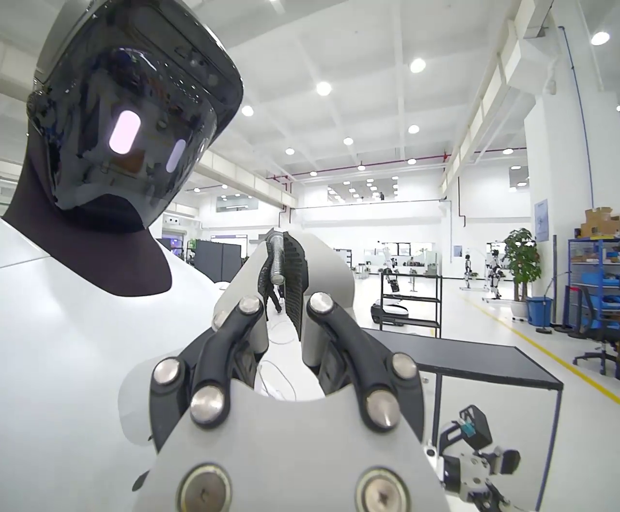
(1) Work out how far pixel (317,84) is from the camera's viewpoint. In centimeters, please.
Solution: ~402.6cm
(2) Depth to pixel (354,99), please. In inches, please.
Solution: ~170.8in
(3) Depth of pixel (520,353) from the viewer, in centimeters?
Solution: ~82.3cm
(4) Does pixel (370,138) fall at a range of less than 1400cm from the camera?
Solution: yes
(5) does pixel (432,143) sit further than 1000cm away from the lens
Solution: no
